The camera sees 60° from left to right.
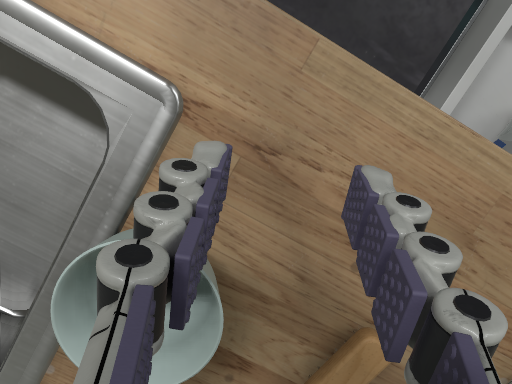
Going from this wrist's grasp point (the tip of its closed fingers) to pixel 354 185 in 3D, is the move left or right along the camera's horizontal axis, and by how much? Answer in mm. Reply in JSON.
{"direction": "right", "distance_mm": 24}

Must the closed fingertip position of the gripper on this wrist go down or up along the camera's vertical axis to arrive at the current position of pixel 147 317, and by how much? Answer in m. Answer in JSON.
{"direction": "down", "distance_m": 0.018}

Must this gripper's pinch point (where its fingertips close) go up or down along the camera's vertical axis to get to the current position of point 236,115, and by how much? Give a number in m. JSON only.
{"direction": "up", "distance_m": 0.067}

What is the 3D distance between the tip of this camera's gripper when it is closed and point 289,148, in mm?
225

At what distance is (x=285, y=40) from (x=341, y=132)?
8.6cm

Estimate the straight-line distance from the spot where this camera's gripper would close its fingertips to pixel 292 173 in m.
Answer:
0.228

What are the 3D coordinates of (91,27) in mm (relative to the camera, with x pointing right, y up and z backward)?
(-127, 127, -342)

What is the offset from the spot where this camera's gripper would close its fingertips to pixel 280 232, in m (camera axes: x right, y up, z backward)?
(0.010, -0.031, -0.241)

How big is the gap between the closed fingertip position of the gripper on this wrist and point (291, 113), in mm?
224

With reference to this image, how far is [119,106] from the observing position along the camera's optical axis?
356 mm

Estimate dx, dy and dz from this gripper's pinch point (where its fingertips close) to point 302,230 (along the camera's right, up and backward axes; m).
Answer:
(0.030, -0.029, -0.240)

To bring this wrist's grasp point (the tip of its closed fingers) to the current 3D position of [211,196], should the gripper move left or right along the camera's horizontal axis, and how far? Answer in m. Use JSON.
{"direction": "left", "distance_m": 0.024}

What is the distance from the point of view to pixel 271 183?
378mm

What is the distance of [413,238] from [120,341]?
0.078 metres

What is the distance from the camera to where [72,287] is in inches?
13.26

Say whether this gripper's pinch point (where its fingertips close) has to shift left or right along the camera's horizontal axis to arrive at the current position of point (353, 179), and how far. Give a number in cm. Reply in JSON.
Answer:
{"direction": "right", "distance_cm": 2.4}

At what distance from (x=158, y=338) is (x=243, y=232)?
29.0cm

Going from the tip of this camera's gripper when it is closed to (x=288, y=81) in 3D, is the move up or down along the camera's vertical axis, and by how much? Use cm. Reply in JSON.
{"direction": "up", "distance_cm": 9.3}

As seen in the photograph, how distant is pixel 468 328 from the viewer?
8.9 centimetres

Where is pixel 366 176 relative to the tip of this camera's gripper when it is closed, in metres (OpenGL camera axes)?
(0.027, 0.010, -0.003)
